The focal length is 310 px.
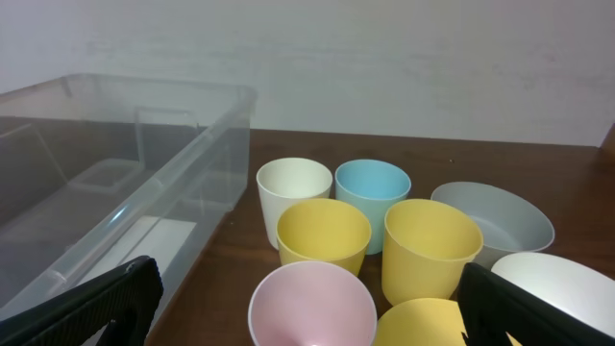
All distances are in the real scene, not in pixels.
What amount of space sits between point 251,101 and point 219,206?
133mm

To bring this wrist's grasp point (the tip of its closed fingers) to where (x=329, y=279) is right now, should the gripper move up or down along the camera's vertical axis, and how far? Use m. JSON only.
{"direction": "down", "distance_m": 0.040}

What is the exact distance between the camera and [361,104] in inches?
22.80

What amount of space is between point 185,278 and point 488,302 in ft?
0.945

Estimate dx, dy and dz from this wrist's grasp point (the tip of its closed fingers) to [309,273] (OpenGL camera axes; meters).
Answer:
(0.004, -0.036, -0.123)

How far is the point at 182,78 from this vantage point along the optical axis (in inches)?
22.60

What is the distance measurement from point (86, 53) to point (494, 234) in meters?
0.715

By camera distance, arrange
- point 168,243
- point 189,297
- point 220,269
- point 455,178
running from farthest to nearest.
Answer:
point 455,178 → point 220,269 → point 189,297 → point 168,243

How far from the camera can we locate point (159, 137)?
441 mm

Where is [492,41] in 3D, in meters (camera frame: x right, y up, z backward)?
(0.309, 0.214, -0.509)

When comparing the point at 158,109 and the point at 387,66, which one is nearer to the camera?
the point at 158,109

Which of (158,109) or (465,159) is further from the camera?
(465,159)

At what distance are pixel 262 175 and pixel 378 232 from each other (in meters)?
0.130

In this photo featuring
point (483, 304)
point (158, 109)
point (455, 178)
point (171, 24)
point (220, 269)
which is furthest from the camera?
point (171, 24)

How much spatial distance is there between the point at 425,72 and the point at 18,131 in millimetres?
583

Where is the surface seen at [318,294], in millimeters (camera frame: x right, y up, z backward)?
(10, -88, -224)

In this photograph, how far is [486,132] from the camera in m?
0.590

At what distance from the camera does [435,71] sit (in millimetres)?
539

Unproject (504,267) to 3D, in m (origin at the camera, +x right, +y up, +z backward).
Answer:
(0.171, -0.082, -0.264)

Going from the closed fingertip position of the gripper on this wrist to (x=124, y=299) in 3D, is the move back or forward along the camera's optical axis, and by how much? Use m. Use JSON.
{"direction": "back", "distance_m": 0.017}

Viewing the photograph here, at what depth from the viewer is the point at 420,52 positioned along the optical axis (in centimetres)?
52.5

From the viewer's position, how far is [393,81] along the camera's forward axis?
21.78 inches

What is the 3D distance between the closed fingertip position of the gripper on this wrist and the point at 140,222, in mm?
136

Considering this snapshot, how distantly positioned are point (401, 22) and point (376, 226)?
1.208 feet

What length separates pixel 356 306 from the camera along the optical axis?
0.666 feet

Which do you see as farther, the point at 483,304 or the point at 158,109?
the point at 158,109

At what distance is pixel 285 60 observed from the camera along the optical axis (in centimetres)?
54.6
